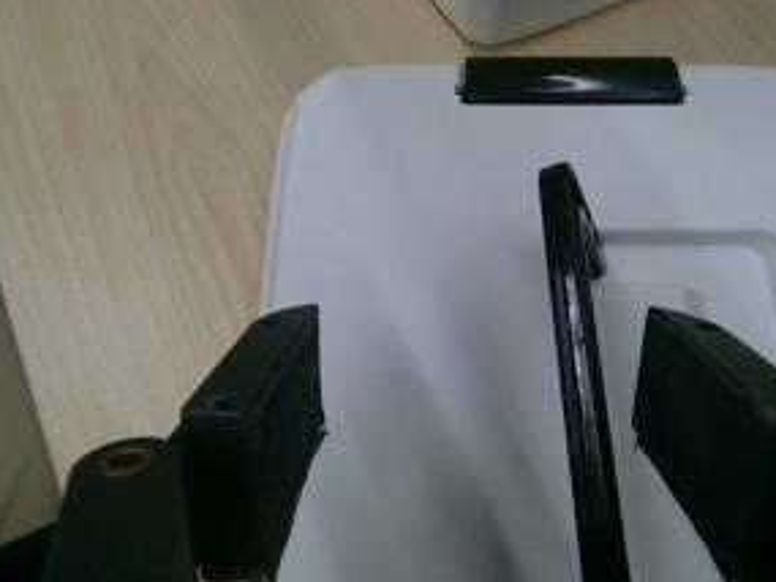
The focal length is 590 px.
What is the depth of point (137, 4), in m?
0.23
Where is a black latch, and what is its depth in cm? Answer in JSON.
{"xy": [570, 82], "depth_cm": 18.4}
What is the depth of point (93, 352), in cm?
17.8
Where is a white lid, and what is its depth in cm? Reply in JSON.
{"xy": [390, 221], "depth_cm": 16.8}
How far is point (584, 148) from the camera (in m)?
0.18
